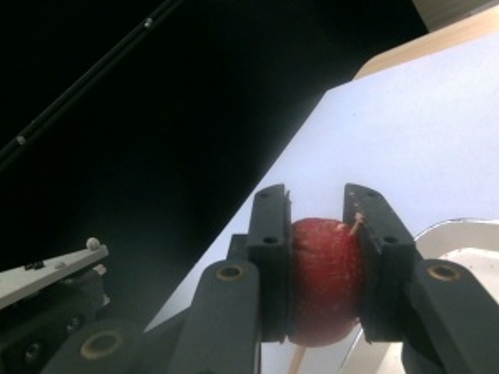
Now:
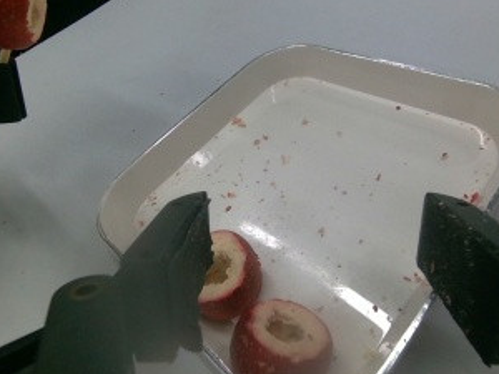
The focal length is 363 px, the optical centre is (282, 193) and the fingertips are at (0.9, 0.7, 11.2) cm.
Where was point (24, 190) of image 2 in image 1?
out of view
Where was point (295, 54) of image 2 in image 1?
[446, 229]
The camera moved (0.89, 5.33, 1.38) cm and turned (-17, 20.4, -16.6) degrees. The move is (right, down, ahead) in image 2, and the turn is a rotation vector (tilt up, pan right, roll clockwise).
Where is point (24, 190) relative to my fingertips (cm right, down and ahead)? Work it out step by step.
Match in image 1: out of view, so can't triangulate
Estimated depth ≈ 23.1 cm
Right of the camera ≈ -16.6 cm
Down from the camera ≈ -0.2 cm
Offset = (right, down, depth) - fingertips = (-16.6, -0.2, 23.1) - (0.9, 0.7, 11.2) = (-17.5, -0.9, 11.9) cm
Would the fingertips close on that exact spot? no
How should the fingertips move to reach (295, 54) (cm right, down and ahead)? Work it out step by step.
Match in image 1: (446, 229)
Lens distortion: small
Corrected for the turn = (446, 229) rotated by (17, -20.4, 16.6) degrees = (307, 146)
Parallax in y = 146 - 54 = 92 px
Pixels from centre = 146 - 193 = -47 px
Depth = (focal length × move down - pixels from centre × move ahead) / parallax = (363 × 5.33 - (-47) × 1.38) / 92 = (1934.79 - (-64.86)) / 92 = 1999.65 / 92 = 21.7 cm
Right of the camera = (x - centre x) × depth / focal length = (295 - 282) × 21.7 / 363 = 0.8 cm
Down from the camera = (y - centre y) × depth / focal length = (54 - 193) × 21.7 / 363 = -8.3 cm
Offset = (right, down, depth) - fingertips = (0.8, -8.3, 21.7) - (0.9, 0.7, 11.2) = (-0.1, -9.0, 10.5) cm
Would the fingertips close on that exact spot? no
